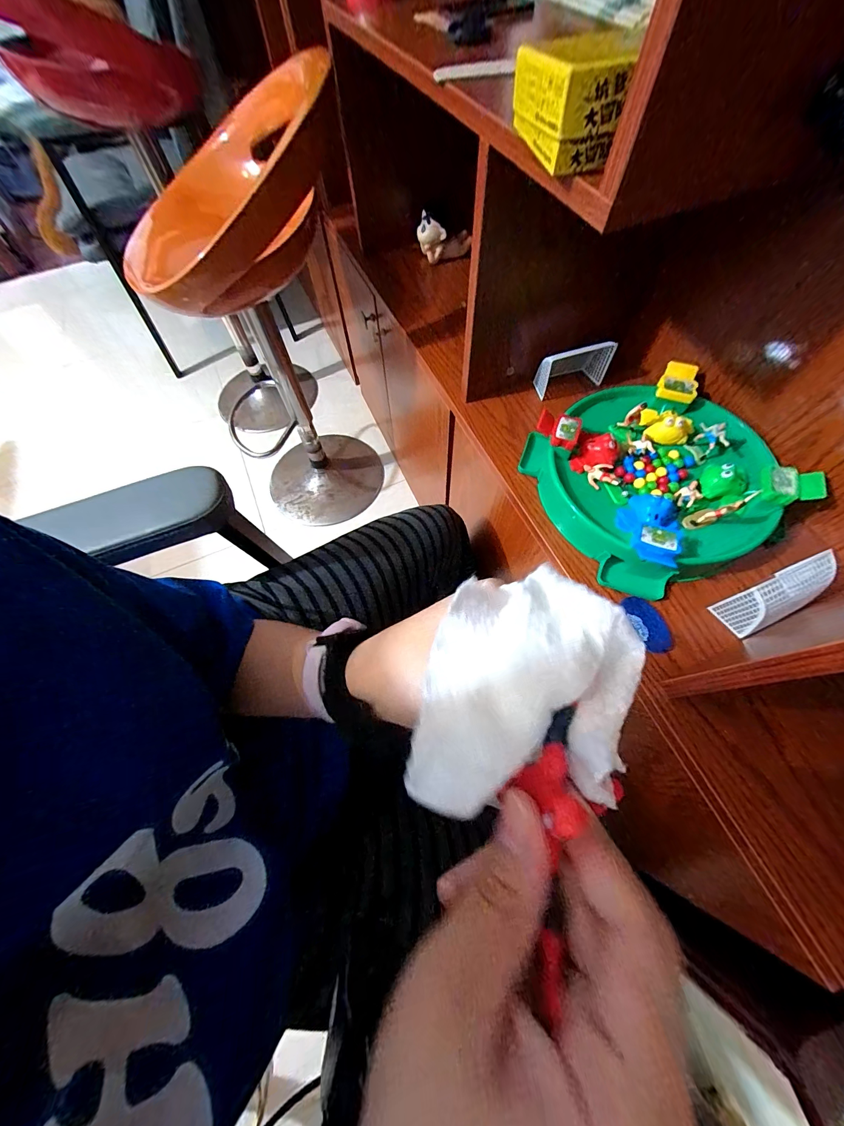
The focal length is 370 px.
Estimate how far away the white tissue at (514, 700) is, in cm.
12.2
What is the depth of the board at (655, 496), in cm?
49.5
